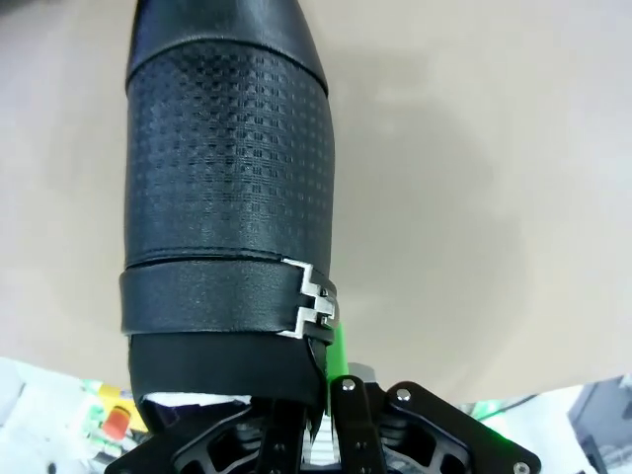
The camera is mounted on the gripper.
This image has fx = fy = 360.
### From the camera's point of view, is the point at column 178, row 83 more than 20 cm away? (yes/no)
no

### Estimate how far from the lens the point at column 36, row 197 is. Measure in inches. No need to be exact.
9 in

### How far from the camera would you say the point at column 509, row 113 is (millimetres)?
212 mm

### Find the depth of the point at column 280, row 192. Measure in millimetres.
115 mm

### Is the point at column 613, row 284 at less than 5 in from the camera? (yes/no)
no

